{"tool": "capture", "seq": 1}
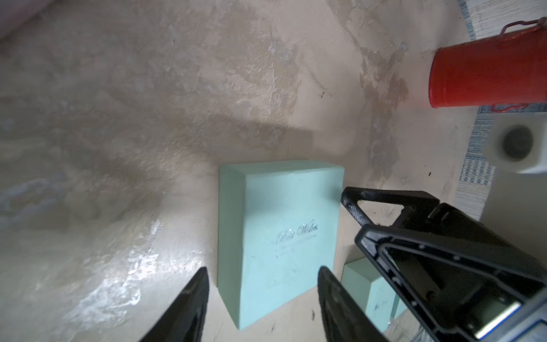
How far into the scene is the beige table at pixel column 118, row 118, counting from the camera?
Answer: 0.095 metres
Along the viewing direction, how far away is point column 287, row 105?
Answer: 0.153 metres
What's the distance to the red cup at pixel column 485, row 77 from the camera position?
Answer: 0.257 metres
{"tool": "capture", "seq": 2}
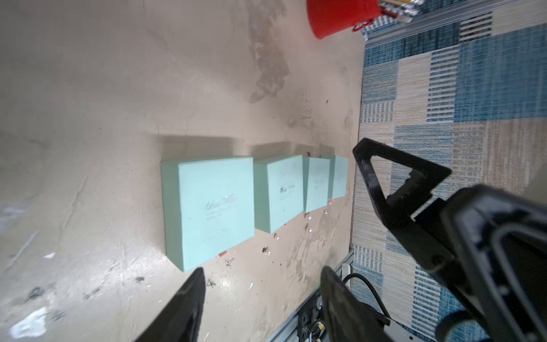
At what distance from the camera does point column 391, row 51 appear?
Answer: 0.637 metres
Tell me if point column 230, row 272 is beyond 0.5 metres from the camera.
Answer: no
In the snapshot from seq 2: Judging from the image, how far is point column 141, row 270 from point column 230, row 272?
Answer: 0.114 metres
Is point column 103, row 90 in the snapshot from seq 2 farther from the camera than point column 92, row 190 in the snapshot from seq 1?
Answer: yes
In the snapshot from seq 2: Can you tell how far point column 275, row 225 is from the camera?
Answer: 0.263 metres
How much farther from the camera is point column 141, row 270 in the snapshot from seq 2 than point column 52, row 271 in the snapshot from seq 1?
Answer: 0.078 metres
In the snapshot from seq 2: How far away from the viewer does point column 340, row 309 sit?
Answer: 0.081 metres
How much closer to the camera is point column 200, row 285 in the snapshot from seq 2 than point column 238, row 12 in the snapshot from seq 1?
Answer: 0.032 metres
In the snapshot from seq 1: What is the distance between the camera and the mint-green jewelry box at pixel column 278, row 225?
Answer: 0.117 metres
